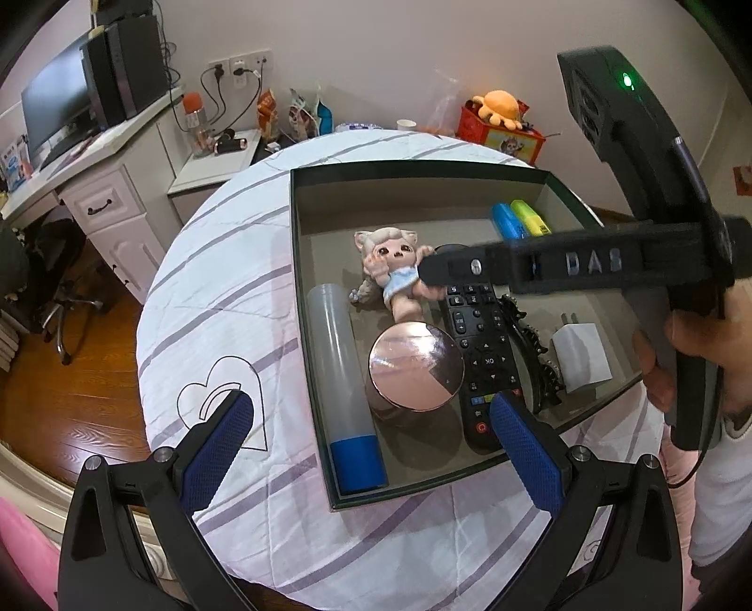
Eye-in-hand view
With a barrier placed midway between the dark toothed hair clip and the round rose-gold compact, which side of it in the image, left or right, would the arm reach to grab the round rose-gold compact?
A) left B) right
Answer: A
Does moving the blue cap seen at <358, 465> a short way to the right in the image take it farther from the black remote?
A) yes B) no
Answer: B
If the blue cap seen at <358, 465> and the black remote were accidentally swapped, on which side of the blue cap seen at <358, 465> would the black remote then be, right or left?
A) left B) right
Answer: A
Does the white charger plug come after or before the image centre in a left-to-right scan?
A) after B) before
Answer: A
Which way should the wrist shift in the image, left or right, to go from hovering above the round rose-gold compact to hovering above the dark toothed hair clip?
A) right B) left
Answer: A
